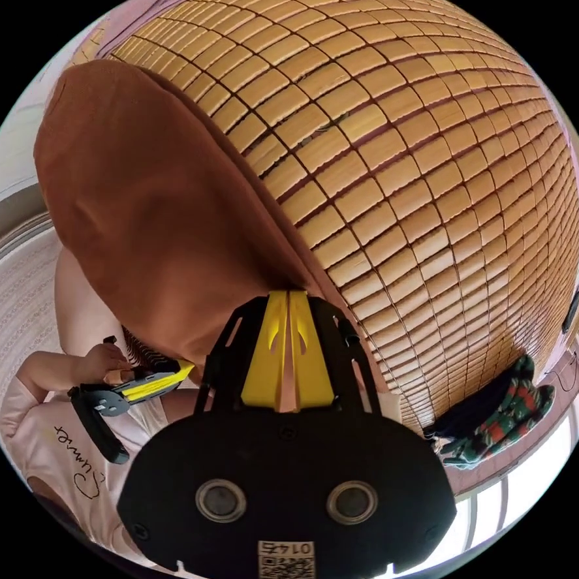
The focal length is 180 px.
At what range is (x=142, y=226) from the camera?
11.6 centimetres

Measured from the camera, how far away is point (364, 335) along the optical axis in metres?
0.16

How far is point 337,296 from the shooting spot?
0.470 ft

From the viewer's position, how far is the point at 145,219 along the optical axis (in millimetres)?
114

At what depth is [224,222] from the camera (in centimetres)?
11.8

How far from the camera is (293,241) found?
12.4 centimetres
